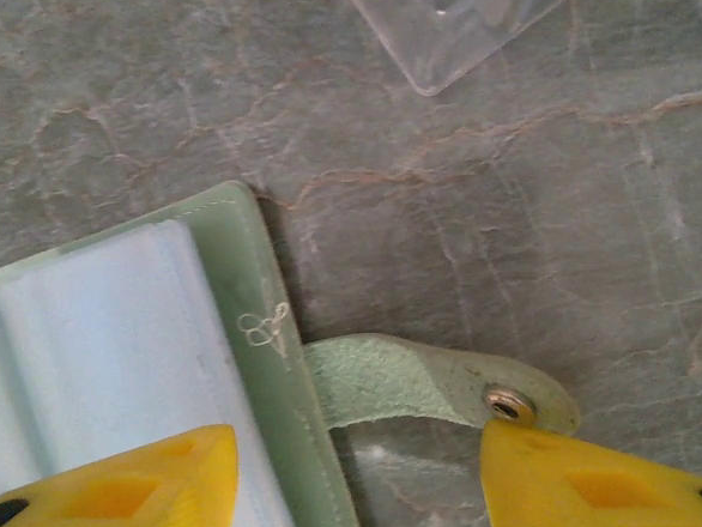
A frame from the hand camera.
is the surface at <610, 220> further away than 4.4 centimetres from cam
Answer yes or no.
Yes.
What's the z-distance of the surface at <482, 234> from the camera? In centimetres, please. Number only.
10.1
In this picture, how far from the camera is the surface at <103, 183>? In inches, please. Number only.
4.8
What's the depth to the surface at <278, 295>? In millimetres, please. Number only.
113
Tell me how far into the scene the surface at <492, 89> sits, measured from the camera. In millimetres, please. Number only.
97
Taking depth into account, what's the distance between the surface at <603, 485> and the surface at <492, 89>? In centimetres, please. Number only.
7.6
